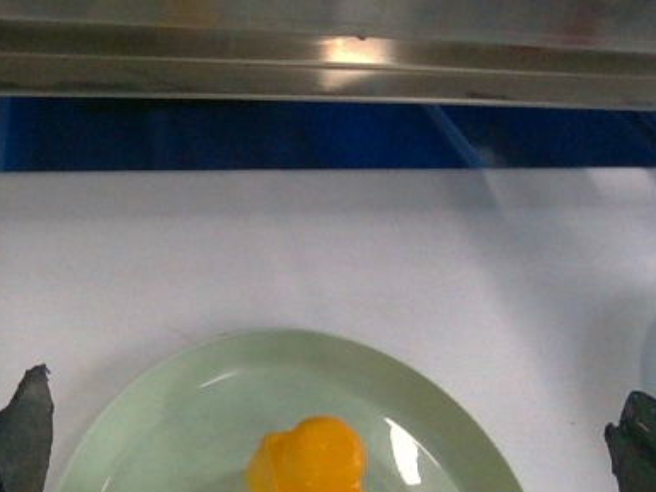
Estimate the camera's range to the spot at (558, 334). No need to be exact. 0.36 metres
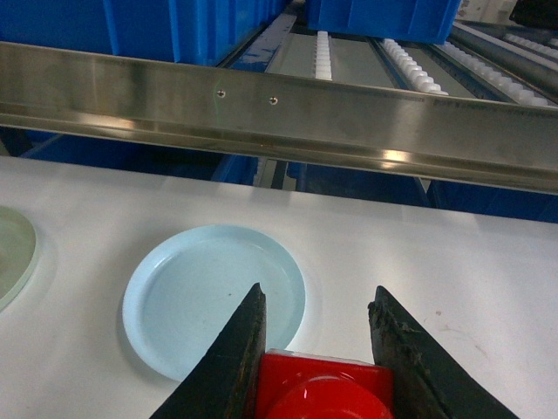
Estimate the camera's range to the white roller conveyor @ (410, 65). No need to be exact. 0.60 metres
